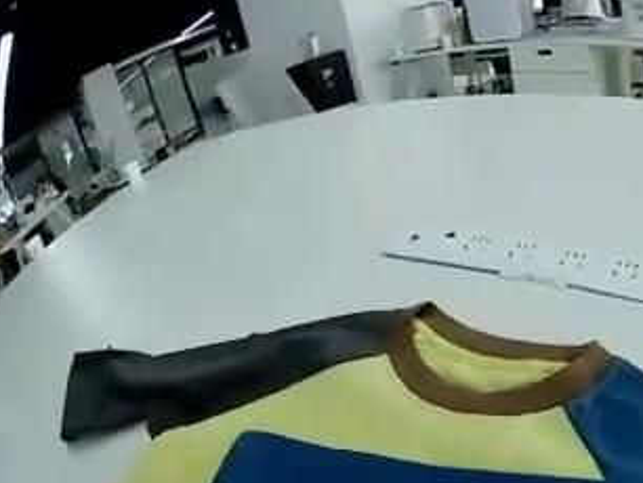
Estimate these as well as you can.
Depth estimate for the spot at pixel x=490, y=68, please. Roughly is fine.
315 cm
Which lies at the greater depth: the brown collar near x=492, y=366 or the white power strip near x=559, y=269?
the white power strip
What is the distance between the camera and the spot at pixel x=314, y=261? Roughly is fine.
44 cm
